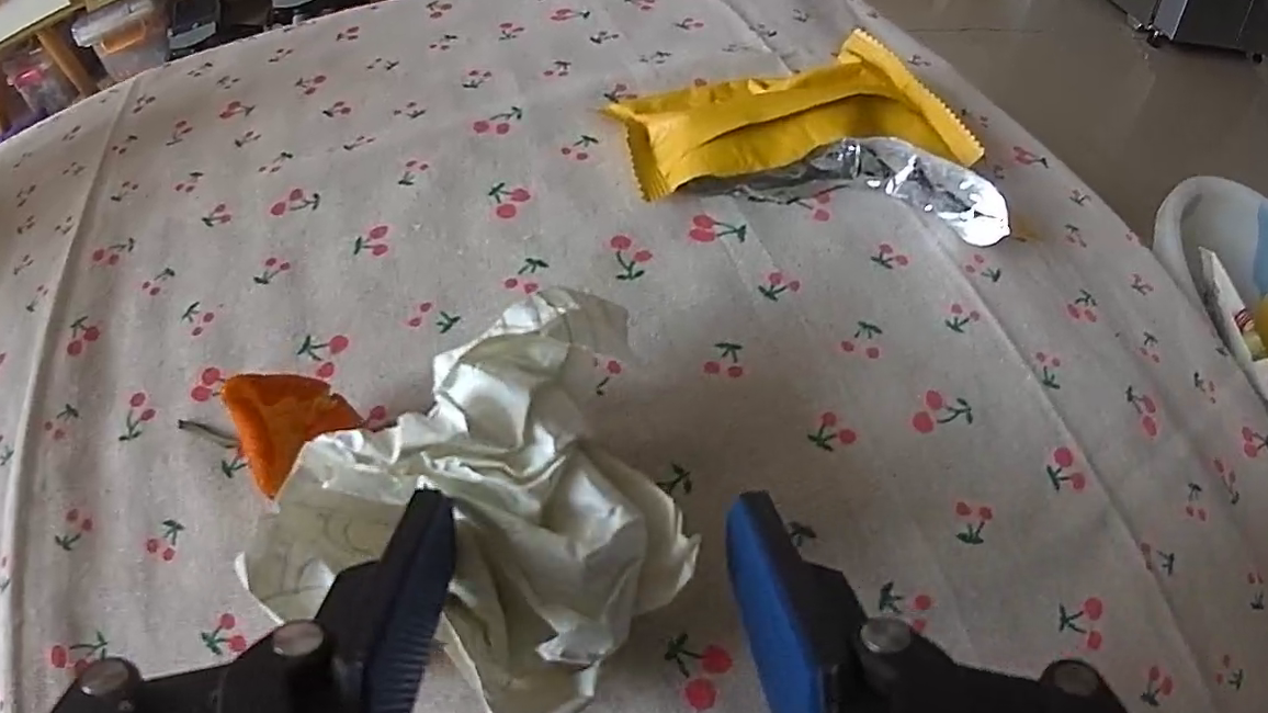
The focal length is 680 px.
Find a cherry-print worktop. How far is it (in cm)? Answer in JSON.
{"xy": [837, 332], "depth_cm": 17.7}
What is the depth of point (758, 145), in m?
0.205
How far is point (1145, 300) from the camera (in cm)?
18.6
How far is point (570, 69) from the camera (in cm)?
25.7
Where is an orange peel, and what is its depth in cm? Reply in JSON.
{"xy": [283, 420], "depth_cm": 14.2}
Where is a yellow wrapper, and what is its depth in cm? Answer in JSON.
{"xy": [782, 124], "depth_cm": 20.7}
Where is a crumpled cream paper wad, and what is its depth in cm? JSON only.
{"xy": [530, 508], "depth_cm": 10.6}
